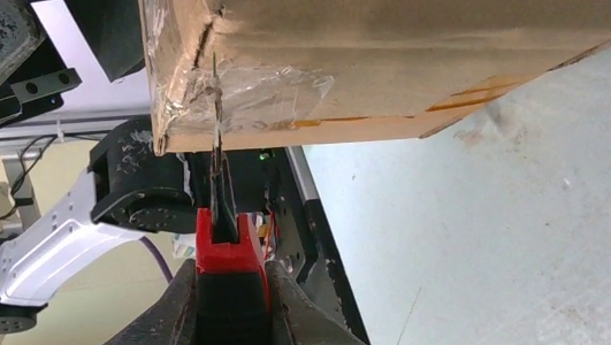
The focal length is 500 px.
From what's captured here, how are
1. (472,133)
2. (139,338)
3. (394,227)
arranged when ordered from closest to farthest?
(139,338) < (472,133) < (394,227)

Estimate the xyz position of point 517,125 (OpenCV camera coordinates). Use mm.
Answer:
(74, -16, 187)

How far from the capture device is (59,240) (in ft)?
1.333

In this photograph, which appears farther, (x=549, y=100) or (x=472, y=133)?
(x=472, y=133)

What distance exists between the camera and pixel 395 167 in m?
0.263

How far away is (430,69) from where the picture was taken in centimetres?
14.4

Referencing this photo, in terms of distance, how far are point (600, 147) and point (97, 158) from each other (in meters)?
0.342

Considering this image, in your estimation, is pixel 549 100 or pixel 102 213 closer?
pixel 549 100

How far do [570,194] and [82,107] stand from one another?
706 millimetres

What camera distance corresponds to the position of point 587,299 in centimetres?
16.4

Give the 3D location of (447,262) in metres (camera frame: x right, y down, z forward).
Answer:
(0.062, 0.041, 0.229)

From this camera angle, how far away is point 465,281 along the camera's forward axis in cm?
21.7

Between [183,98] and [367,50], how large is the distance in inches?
1.91

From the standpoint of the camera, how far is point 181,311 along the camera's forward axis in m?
0.099

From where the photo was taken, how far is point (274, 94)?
5.39 inches

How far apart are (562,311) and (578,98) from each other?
0.069m

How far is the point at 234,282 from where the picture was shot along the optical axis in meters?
0.101

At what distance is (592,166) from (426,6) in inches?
3.09

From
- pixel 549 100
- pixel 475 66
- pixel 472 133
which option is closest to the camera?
pixel 475 66

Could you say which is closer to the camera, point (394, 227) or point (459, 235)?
point (459, 235)

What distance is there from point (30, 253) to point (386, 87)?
40.5cm

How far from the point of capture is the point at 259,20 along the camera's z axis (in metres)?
0.104

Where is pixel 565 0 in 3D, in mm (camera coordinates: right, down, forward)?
(64, -43, 137)
